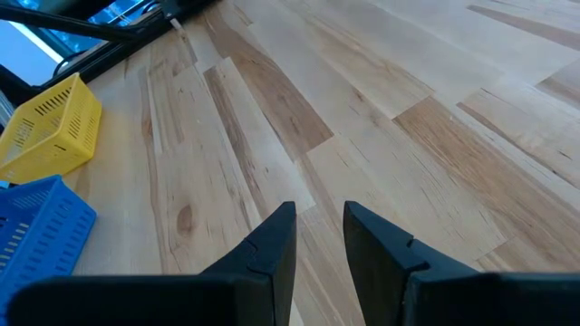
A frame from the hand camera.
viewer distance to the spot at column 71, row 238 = 0.281 meters
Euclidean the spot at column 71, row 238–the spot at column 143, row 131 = 0.152 meters
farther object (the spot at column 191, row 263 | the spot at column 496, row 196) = the spot at column 191, row 263
